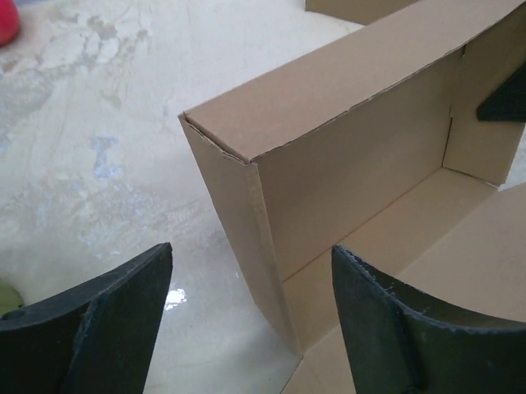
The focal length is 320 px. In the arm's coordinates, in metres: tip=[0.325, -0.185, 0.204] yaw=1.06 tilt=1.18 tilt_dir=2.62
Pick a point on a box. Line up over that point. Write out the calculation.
Box: pixel (357, 147)
Where the gripper would land: (251, 286)
Offset right in the picture ≈ 0.081 m
Offset up in the picture ≈ 0.096 m
Picture right, in the arm's axes = (cos(yaw), sin(yaw)) = (cos(1.06), sin(1.06)) = (0.489, 0.872)
Picture up, in the arm's axes = (-sin(yaw), cos(yaw)) = (-0.872, 0.489)
Move = offset right × picture right + offset up × picture up = 0.081 × (0.489, 0.872) + 0.096 × (-0.872, 0.489) = (-0.044, 0.118) m
Target = tip + move = (0.325, -0.185) + (-0.044, 0.118) = (0.281, -0.067) m
Distance to move = √((-0.044)² + 0.118²) = 0.126 m
Lined up already (within 0.02 m)? 0.126 ≥ 0.02, so no
